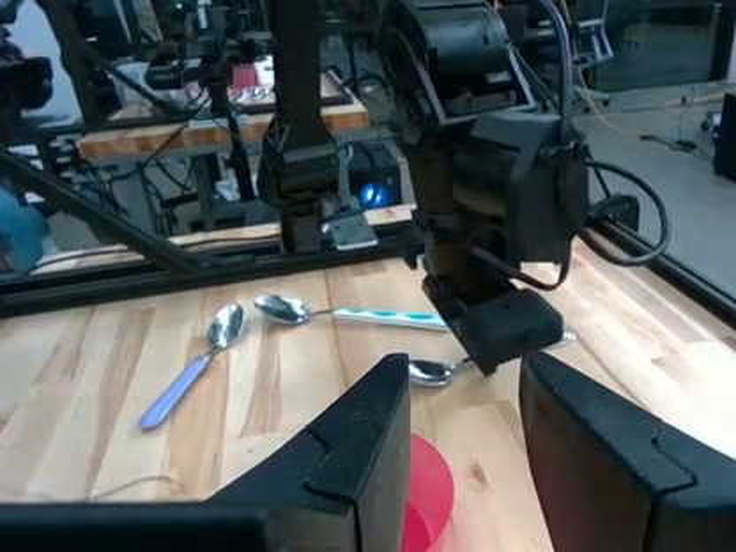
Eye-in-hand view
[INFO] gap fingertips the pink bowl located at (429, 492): 11 in.
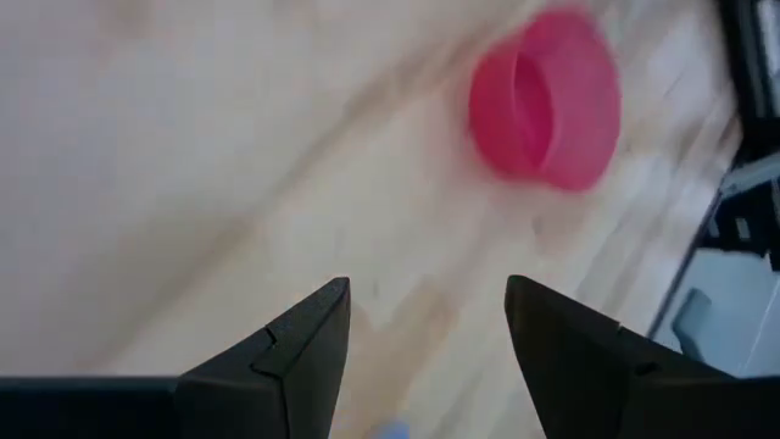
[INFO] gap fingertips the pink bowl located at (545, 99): 10 in.
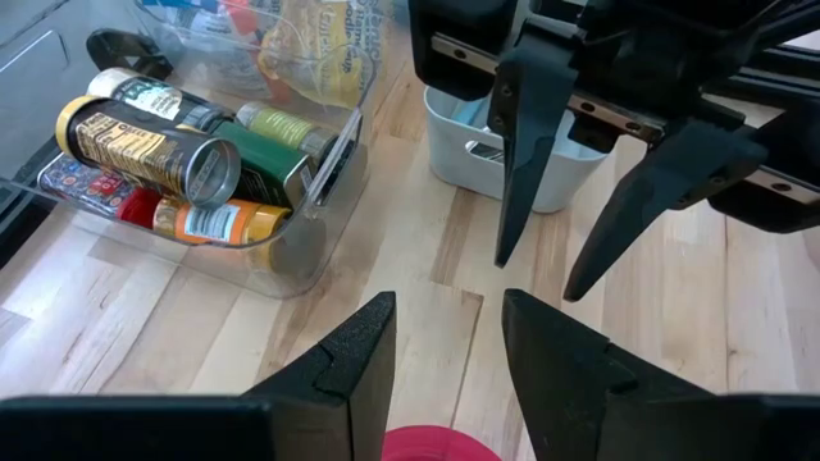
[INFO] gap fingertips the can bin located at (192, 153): 8 in.
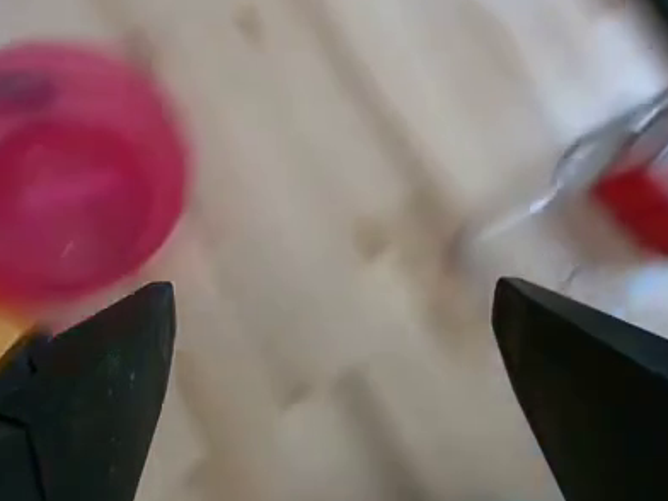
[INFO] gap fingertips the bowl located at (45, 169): 9 in.
